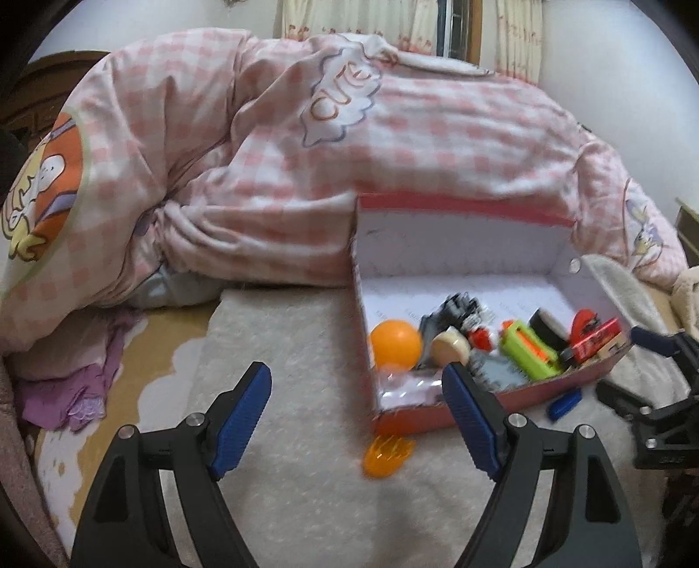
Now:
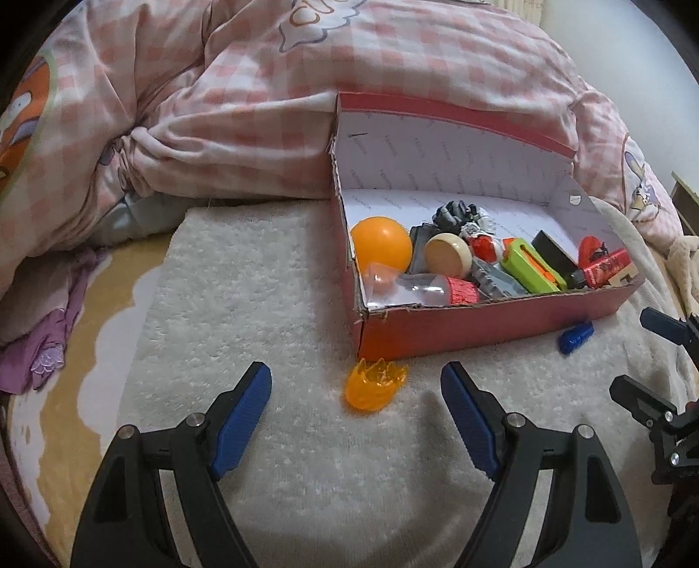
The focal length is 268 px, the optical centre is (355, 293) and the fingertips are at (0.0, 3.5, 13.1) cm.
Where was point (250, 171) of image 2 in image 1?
[280, 264]
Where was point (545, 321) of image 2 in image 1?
[535, 397]
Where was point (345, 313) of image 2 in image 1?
[365, 398]
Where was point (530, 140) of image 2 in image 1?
[531, 219]
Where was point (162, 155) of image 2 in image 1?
[199, 241]
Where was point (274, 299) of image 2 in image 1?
[305, 383]
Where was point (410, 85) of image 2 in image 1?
[421, 183]
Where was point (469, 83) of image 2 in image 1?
[475, 175]
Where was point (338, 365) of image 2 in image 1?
[359, 440]
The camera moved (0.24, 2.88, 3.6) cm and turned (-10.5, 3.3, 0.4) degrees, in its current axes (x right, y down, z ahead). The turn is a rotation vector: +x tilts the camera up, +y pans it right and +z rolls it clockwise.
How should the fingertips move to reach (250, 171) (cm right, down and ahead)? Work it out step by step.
Match in image 1: (280, 264)
Lens distortion: too large to triangulate
Depth: about 18.4 cm
Right of the camera: about -8.3 cm
Down from the camera: about -9.5 cm
Offset = (right, down, depth) - fingertips = (-8.3, -9.5, 18.4) - (0.0, 3.5, 13.1) = (-8.3, -13.0, 5.3) cm
Between the fingers? no
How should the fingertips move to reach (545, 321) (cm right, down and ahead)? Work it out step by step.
Match in image 1: (535, 397)
Lens distortion: too large to triangulate
Depth: about 13.6 cm
Right of the camera: about 11.9 cm
Down from the camera: about 1.8 cm
Offset = (right, down, depth) - fingertips = (11.9, 1.8, 13.6) - (0.0, 3.5, 13.1) = (11.9, -1.7, 0.5) cm
Between the fingers? no
